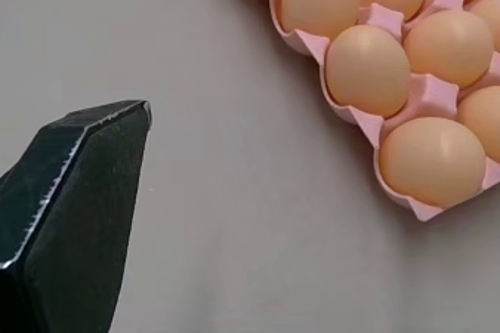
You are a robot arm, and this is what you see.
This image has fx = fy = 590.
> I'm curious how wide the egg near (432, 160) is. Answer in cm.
4cm
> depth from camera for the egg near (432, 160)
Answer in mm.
238mm
